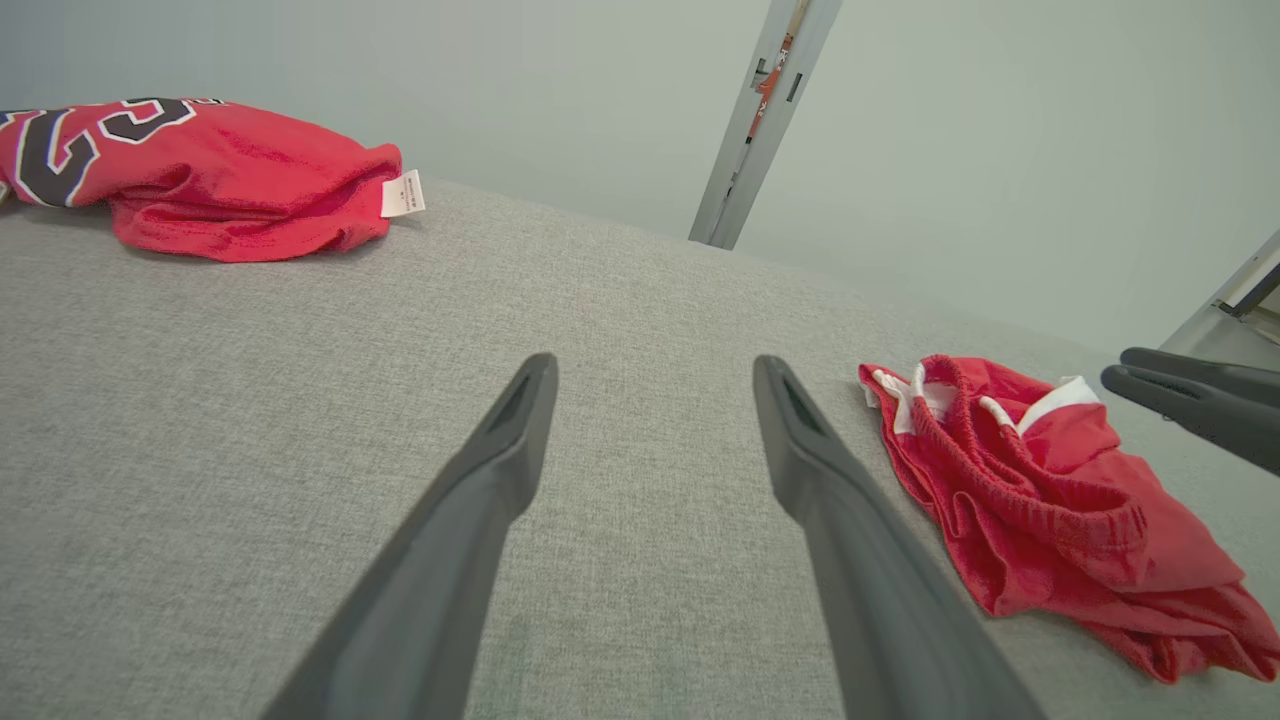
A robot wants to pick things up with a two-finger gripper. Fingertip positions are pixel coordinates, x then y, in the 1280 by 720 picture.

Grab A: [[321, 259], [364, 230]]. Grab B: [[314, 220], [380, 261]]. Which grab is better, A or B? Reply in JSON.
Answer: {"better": "B", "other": "slips"}

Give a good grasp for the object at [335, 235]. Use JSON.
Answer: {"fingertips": [[320, 221], [371, 263]]}

